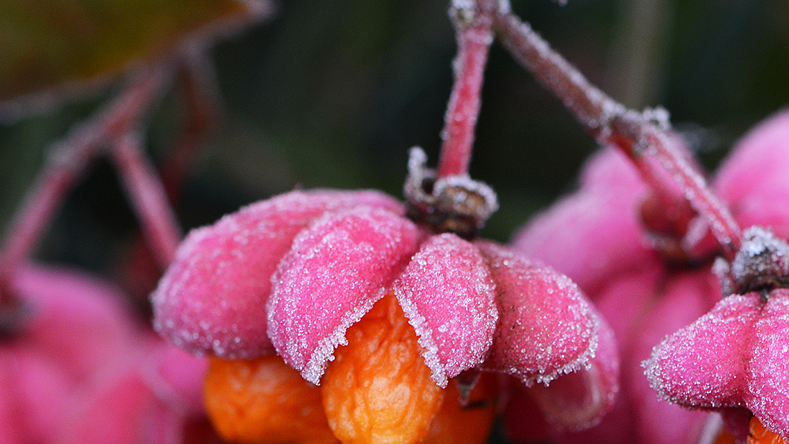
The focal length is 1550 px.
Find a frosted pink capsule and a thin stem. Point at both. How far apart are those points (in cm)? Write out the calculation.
Frosted pink capsule: pixel (443, 308), depth: about 4.6 cm
Thin stem: pixel (617, 125), depth: about 5.1 cm
Difference in the image plane: about 0.8 cm
Depth difference = 5.1 - 4.6 = 0.5 cm
Straight-line distance = sqrt(difference in the image plane^2 + depth difference^2) = sqrt(0.8^2 + 0.5^2) = 0.9 cm
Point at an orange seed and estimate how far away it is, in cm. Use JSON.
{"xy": [380, 388], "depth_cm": 4.7}
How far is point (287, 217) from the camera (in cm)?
5.0
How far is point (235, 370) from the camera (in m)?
0.052
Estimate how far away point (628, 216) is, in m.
0.057
